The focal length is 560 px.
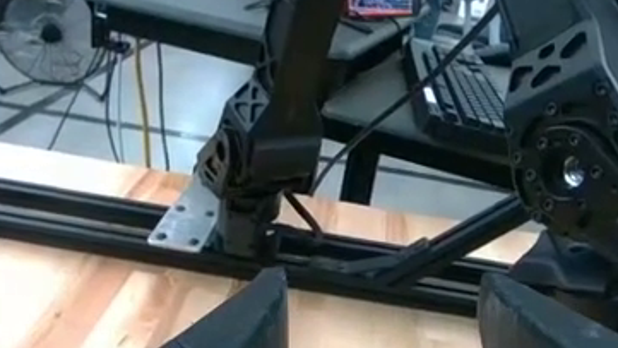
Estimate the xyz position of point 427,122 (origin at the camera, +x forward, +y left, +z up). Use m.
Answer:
(0.722, -0.155, 0.067)

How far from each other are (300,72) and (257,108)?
0.148ft

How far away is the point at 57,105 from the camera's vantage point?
301.2cm

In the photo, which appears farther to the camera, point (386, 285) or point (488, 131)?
point (488, 131)

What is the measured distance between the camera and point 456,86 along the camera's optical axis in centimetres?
80.7

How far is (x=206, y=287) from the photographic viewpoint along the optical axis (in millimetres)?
495

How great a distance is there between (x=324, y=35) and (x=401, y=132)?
0.373m

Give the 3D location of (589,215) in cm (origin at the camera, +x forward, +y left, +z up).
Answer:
(20.1, -10.5, -1.5)

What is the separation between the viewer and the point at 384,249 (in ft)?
1.860

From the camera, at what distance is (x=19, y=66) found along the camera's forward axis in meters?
3.181

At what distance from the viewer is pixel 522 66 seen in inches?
8.98

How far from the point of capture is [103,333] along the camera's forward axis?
0.428m

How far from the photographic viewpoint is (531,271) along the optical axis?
9.26 inches

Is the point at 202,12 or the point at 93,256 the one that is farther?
the point at 202,12

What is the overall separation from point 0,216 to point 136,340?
0.201m

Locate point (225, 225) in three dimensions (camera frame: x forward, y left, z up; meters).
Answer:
(0.490, 0.073, -0.045)

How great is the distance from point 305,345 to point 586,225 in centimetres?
28.9

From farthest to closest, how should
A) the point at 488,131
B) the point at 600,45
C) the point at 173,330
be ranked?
the point at 488,131 → the point at 173,330 → the point at 600,45

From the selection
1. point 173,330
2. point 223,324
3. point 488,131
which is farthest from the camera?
point 488,131

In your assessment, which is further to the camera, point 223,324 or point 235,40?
point 235,40

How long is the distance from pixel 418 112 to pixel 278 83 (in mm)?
390

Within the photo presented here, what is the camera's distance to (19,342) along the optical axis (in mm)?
411

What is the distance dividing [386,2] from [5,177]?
24.92 inches
